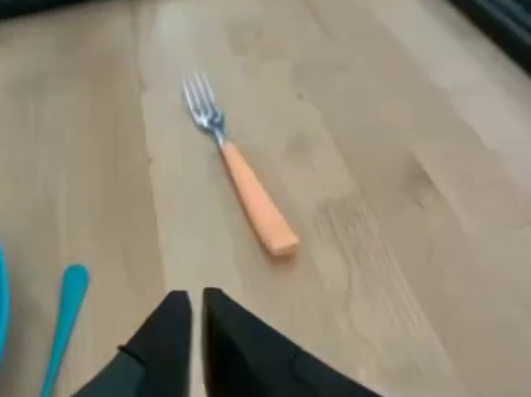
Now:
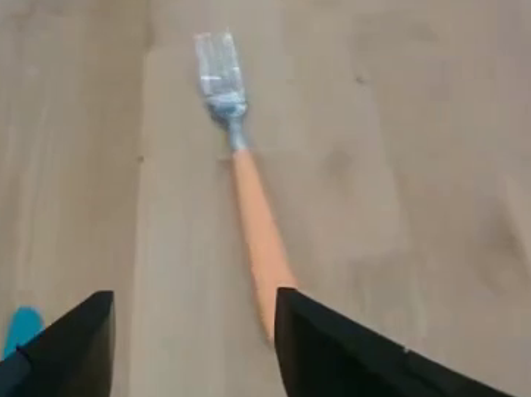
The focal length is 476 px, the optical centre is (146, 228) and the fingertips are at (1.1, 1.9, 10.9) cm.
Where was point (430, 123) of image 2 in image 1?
[354, 117]
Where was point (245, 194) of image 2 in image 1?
[235, 170]
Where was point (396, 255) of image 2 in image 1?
[350, 194]
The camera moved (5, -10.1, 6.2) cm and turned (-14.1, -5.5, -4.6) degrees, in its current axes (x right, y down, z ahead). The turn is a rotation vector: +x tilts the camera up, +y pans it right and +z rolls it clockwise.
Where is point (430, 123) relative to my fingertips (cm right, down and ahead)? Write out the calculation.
In image 1: (354, 117)
Lens distortion: small
Corrected for the turn = (354, 117) rotated by (14.1, 5.5, 4.6) degrees = (449, -4)
Parallax in y = -4 − 123 = -127 px
Pixels from centre = -4 − 228 = -232 px
Depth = (focal length × move down − pixels from centre × move ahead) ÷ parallax = (476 × (-10.1) − (-232) × 6.2) ÷ (-127) = (-4807.6 − (-1438.4)) ÷ (-127) = -3369.2 ÷ (-127) = 26.5 cm
Right of the camera ≈ 16.0 cm
Down from the camera ≈ -5.9 cm
From the fingertips = (right, down, depth) − fingertips = (16.0, -5.9, 26.5) − (1.1, 1.9, 10.9) = (14.9, -7.8, 15.6) cm
Between the fingers? no
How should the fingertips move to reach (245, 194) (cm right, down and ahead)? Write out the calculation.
In image 1: (235, 170)
Lens distortion: small
Corrected for the turn = (235, 170) rotated by (14.1, 5.5, 4.6) degrees = (300, 52)
Parallax in y = 52 − 194 = -142 px
Pixels from centre = 52 − 228 = -176 px
Depth = (focal length × move down − pixels from centre × move ahead) ÷ parallax = (476 × (-10.1) − (-176) × 6.2) ÷ (-142) = (-4807.6 − (-1091.2)) ÷ (-142) = -3716.4 ÷ (-142) = 26.2 cm
Right of the camera = (x − centre x) × depth ÷ focal length = (245 − 146) × 26.2 ÷ 476 = 5.4 cm
Down from the camera = (y − centre y) × depth ÷ focal length = (194 − 228) × 26.2 ÷ 476 = -1.9 cm
From the fingertips = (right, down, depth) − fingertips = (5.4, -1.9, 26.2) − (1.1, 1.9, 10.9) = (4.3, -3.8, 15.3) cm
Between the fingers? no
